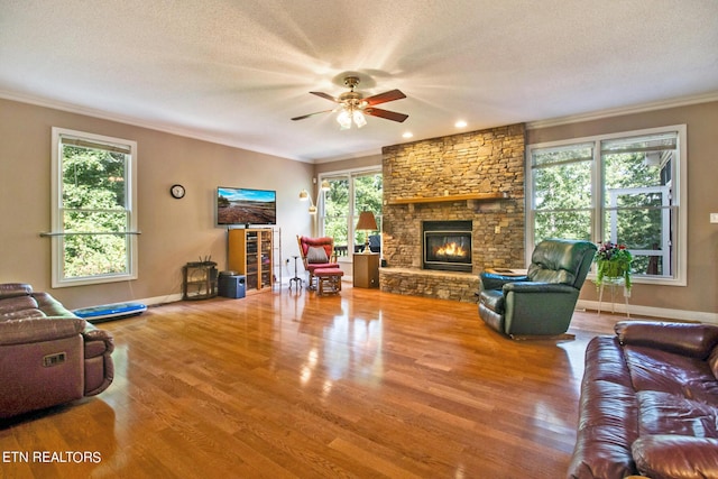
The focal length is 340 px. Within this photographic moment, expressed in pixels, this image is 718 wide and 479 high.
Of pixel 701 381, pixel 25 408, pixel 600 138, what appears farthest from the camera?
pixel 600 138

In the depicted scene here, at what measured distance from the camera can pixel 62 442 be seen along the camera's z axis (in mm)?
1920

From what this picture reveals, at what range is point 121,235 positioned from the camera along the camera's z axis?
5074mm

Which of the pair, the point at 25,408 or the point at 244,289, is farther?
the point at 244,289

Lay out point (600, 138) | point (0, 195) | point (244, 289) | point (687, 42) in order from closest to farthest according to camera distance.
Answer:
point (687, 42) < point (0, 195) < point (600, 138) < point (244, 289)

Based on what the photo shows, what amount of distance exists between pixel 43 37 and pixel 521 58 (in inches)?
167

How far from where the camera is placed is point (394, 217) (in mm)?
6793

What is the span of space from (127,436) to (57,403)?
688mm

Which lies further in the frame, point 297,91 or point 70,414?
point 297,91

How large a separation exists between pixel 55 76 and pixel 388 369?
4.56 metres

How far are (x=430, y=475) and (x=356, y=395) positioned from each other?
872 millimetres

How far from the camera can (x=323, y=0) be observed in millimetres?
2416

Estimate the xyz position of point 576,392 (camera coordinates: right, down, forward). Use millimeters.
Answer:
(1587, 1115, 2479)

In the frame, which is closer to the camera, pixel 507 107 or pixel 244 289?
pixel 507 107

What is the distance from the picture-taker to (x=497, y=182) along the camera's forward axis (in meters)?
5.56

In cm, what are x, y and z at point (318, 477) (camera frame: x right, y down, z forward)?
(-20, 115, 164)

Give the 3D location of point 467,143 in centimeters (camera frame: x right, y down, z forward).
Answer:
(187, -166, 584)

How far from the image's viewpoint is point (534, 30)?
277cm

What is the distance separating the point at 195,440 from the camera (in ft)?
6.32

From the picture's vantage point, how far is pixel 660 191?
15.1ft

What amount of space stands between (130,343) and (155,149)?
322cm

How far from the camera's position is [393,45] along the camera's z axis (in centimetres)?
298

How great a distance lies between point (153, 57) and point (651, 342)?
465 centimetres
